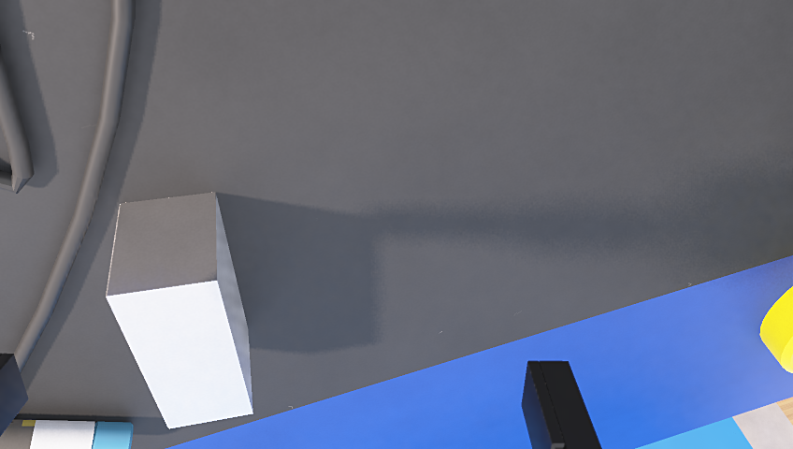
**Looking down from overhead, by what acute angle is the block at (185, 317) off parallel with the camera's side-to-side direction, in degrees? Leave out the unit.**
89

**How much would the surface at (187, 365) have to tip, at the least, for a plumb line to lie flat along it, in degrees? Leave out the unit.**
90

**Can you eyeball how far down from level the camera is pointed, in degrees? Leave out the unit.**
44

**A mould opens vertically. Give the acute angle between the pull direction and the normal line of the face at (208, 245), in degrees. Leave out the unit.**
90

